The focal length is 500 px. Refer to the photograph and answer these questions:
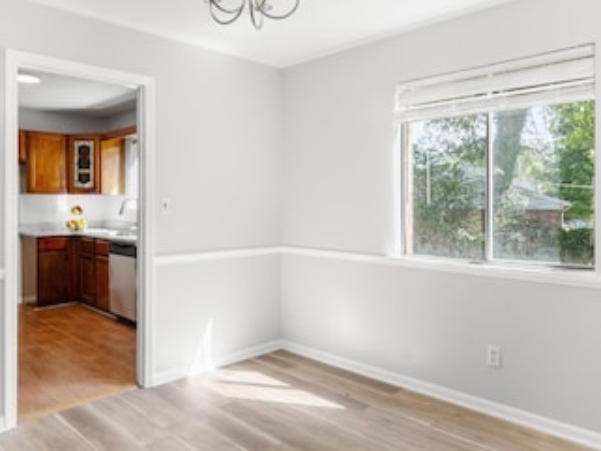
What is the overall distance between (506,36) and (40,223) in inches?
245

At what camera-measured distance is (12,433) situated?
291 centimetres

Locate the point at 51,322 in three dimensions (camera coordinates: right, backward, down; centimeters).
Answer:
(-274, -544, 107)

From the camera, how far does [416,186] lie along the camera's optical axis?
3.72 metres

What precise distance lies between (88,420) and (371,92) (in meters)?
3.00

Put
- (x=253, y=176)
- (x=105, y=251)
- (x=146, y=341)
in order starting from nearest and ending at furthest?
1. (x=146, y=341)
2. (x=253, y=176)
3. (x=105, y=251)

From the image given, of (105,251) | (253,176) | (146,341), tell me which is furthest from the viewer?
(105,251)

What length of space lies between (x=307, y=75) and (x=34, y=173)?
4101 millimetres

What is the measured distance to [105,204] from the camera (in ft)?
23.7

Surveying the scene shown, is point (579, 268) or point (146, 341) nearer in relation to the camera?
point (579, 268)

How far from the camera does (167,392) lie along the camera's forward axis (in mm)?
3557

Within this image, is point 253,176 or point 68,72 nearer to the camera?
point 68,72

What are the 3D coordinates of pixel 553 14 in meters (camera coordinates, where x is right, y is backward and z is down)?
(1.46, -2.88, -1.22)

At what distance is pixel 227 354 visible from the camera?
416 centimetres

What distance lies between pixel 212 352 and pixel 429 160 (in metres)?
2.29

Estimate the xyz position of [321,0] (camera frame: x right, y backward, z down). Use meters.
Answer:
(0.13, -3.07, -1.39)

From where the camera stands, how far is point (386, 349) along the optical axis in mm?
3770

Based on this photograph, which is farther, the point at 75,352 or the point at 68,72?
the point at 75,352

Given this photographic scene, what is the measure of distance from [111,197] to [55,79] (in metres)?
2.65

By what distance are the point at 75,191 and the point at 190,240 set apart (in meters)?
3.54

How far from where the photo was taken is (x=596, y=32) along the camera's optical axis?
108 inches

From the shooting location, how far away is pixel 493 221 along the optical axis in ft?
10.9

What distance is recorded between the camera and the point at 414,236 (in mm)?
3746
